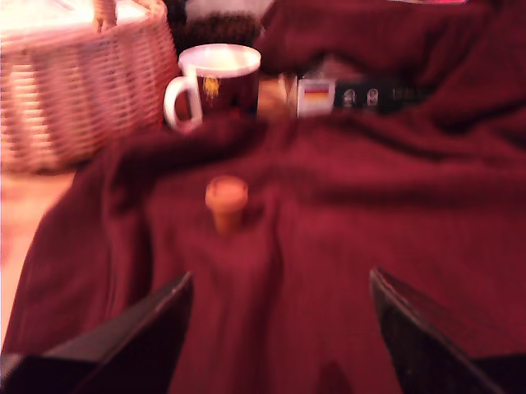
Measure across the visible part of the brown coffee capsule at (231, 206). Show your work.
Actual size ≈ 2.8 cm
Endpoints: (206, 206), (246, 206)
Size in pixels = 246 - 206 = 40 px
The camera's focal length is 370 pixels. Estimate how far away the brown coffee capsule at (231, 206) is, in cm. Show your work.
Distance = focal length * actual size / size in pixels = 370 * 2.8 / 40 = 25.9 cm
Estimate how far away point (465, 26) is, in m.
0.374
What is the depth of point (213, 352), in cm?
20.2
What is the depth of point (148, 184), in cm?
31.3
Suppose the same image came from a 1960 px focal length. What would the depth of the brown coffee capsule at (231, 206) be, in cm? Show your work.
Distance = focal length * actual size / size in pixels = 1960 * 2.8 / 40 = 137.2 cm
